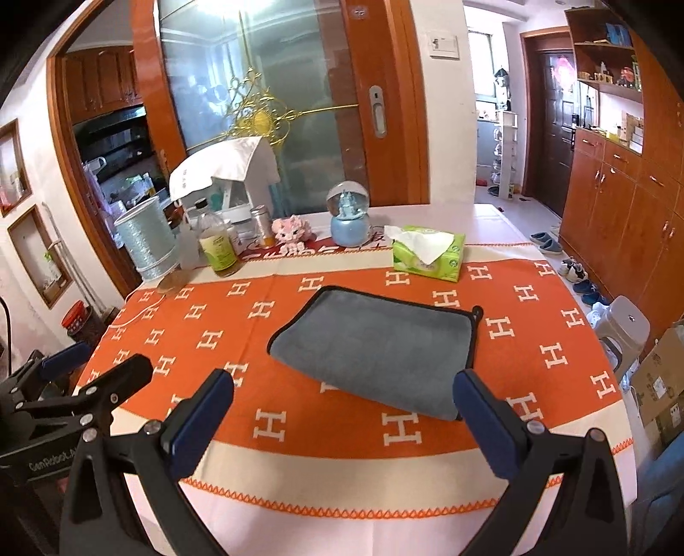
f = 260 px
Q: Work out how far the spot at (422, 307) is from the camera's viewpoint. Answer in m. Just the number.
A: 0.427
Q: Could you estimate how far the spot at (204, 176) is from the camera, in m? Just the number.
A: 0.583
Q: From the camera, how far is the spot at (305, 299), in m? Just the number.
A: 0.505
Q: What's the camera's distance to the spot at (387, 267), in m? Just the number.
A: 0.545
